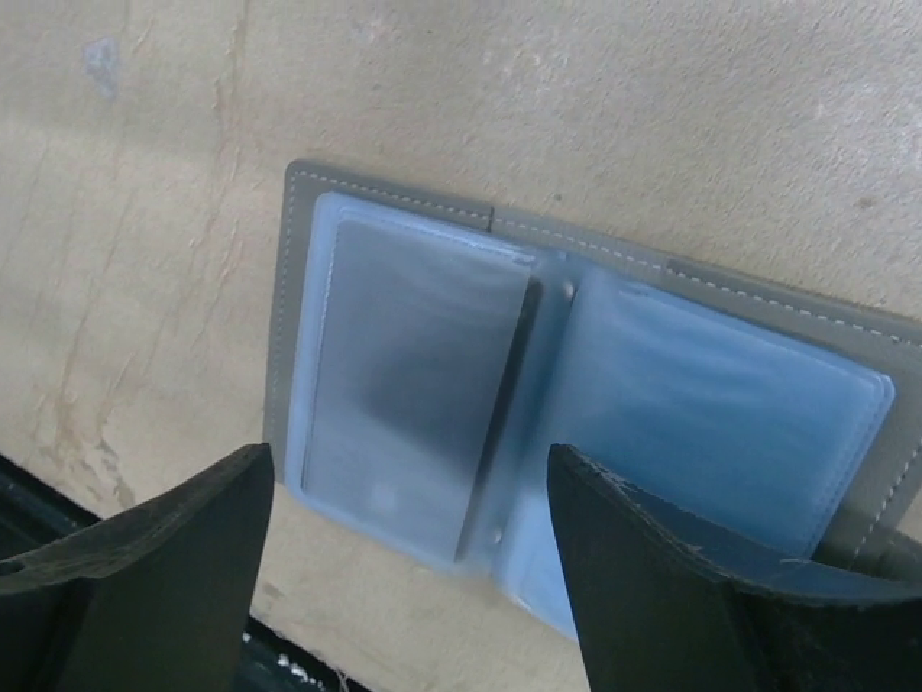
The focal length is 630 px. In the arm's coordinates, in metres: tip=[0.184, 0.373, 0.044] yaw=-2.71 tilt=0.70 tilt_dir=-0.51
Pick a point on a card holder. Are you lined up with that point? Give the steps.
Card holder: pixel (478, 346)
Where the gripper would land if it went straight down: (444, 435)
Error right in the image ≈ 0.008 m
Error up in the image ≈ 0.025 m
Image right, in the arm's axes = (cos(yaw), sin(yaw)) = (cos(-2.71), sin(-2.71)) = (-0.908, -0.418)
Image up, in the arm's axes = (-sin(yaw), cos(yaw)) = (0.418, -0.908)
Move = error right * image right + error up * image up = 0.008 * (-0.908, -0.418) + 0.025 * (0.418, -0.908) = (0.003, -0.026) m
Goal = tip + move = (0.184, 0.373) + (0.003, -0.026) = (0.187, 0.347) m
Length of the move = sqrt(0.003^2 + (-0.026)^2) = 0.026 m
Lined up (within 0.02 m)? 0.026 >= 0.02, so no
